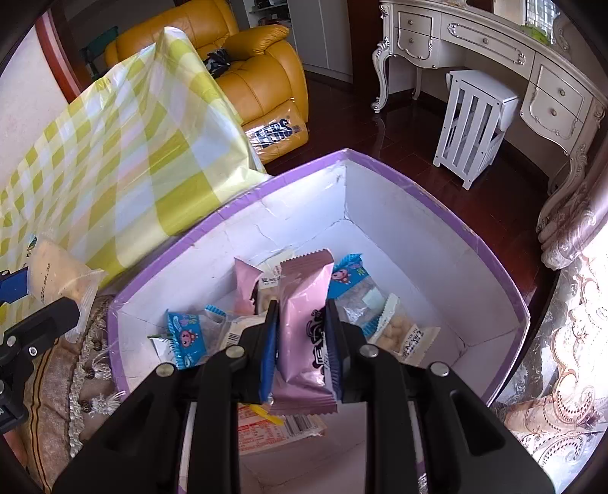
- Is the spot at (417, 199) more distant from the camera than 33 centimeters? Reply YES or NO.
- NO
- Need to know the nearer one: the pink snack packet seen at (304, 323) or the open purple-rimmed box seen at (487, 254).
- The pink snack packet
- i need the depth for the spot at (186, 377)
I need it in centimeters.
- 6.8 centimeters
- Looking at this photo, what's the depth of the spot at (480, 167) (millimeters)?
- 756 millimeters
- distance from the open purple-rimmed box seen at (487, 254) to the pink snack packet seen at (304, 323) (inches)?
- 6.2 inches
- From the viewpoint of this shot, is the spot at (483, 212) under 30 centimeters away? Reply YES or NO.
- NO
